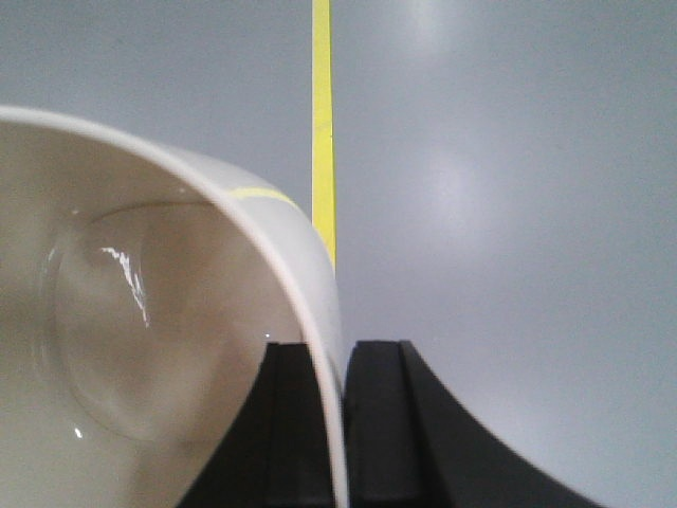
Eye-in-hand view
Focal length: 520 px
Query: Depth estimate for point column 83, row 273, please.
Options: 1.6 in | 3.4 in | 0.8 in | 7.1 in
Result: 7.1 in
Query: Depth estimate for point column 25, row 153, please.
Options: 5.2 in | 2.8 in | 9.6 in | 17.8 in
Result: 5.2 in
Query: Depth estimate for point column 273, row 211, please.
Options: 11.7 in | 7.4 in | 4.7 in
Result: 4.7 in
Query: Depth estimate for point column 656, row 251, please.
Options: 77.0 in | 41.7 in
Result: 41.7 in
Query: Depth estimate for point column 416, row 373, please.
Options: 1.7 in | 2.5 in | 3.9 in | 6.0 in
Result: 3.9 in
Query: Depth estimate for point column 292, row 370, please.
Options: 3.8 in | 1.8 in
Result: 3.8 in
